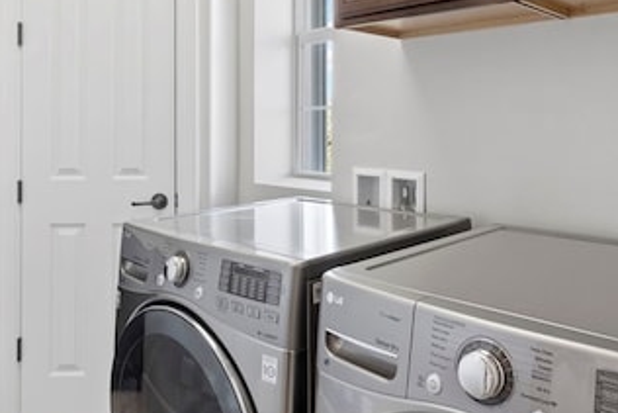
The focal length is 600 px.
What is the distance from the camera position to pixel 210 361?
1253 millimetres

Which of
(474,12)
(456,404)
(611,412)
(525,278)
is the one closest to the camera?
(611,412)

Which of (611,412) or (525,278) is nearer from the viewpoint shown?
(611,412)

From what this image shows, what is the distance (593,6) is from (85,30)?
195cm

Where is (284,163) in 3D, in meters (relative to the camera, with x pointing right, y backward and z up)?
(-0.11, -2.66, 0.20)

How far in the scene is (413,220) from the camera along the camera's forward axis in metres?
1.62

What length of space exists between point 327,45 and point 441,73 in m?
0.98

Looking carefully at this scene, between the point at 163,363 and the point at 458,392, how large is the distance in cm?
79

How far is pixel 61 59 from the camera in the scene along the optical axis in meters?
2.43

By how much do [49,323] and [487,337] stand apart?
219cm

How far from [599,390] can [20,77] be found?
240cm

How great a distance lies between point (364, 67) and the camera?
1881 mm

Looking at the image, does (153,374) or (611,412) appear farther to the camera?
(153,374)

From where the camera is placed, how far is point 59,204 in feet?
8.18

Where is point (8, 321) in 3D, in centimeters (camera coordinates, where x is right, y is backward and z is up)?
(-122, -254, -46)

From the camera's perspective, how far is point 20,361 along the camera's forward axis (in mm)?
2565

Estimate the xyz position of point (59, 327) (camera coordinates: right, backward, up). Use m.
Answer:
(-1.02, -2.56, -0.49)

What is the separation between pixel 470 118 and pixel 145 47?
1.44 m

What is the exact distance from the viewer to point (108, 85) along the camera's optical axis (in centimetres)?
245

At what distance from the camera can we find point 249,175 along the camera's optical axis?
2.60 m

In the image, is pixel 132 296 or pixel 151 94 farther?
pixel 151 94

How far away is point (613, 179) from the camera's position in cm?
138

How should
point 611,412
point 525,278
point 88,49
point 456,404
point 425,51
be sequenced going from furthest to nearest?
point 88,49
point 425,51
point 525,278
point 456,404
point 611,412
